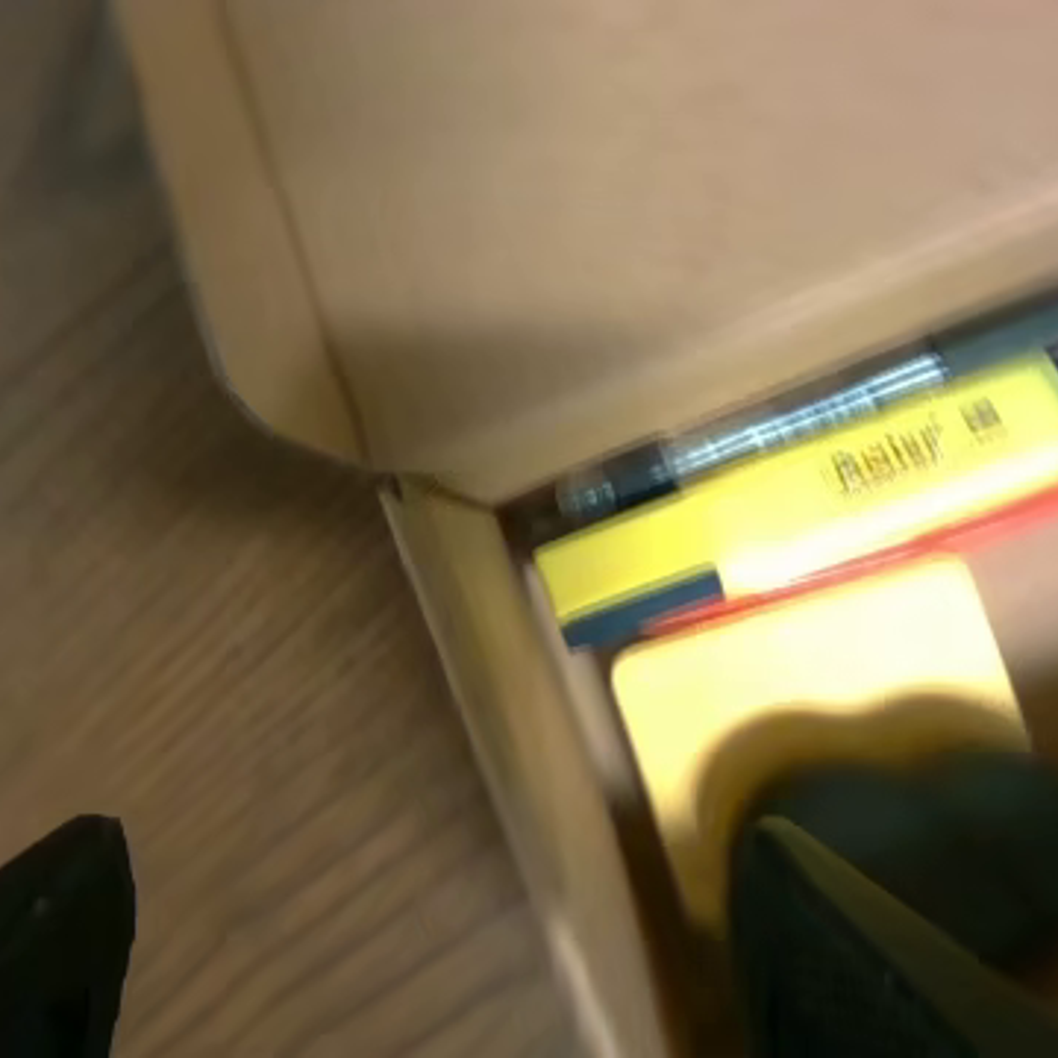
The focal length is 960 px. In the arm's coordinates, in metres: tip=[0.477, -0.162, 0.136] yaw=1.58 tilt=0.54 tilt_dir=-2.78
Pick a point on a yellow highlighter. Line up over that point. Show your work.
Yellow highlighter: pixel (856, 498)
Where the gripper would land: (477, 778)
Error right in the image ≈ 0.064 m
Error up in the image ≈ 0.045 m
Image right, in the arm's axes = (cos(yaw), sin(yaw)) = (cos(1.58), sin(1.58)) = (-0.009, 1.000)
Image up, in the arm's axes = (-sin(yaw), cos(yaw)) = (-1.000, -0.009)
Move = error right × image right + error up × image up = 0.064 × (-0.009, 1.000) + 0.045 × (-1.000, -0.009) = (-0.046, 0.064) m
Goal = tip + move = (0.477, -0.162) + (-0.046, 0.064) = (0.431, -0.098) m
Length of the move = √((-0.046)² + 0.064²) = 0.079 m
Lined up already (within 0.02 m)? 0.079 ≥ 0.02, so no
